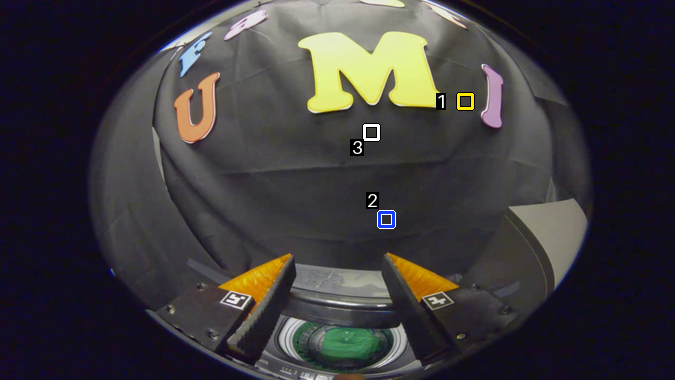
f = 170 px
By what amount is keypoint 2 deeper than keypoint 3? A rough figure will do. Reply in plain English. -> The depth of keypoint 2 minus the depth of keypoint 3 comes out to 6 in.
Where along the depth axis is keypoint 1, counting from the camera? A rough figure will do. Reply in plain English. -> The camera is separated from keypoint 1 by 12 in.
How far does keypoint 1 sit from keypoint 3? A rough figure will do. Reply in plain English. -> The estimated distance from keypoint 1 to keypoint 3 is 12 in.
